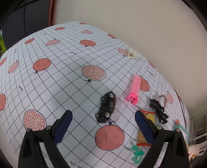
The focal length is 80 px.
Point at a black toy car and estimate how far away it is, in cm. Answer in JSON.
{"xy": [107, 107], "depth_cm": 15.6}
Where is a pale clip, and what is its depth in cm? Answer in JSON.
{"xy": [131, 54], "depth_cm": 32.3}
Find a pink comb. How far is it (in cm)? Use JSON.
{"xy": [134, 90], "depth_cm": 20.8}
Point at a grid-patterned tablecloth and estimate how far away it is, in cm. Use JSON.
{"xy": [62, 82], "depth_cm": 18.7}
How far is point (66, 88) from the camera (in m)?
0.182
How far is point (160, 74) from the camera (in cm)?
36.8
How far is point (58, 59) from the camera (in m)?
0.222
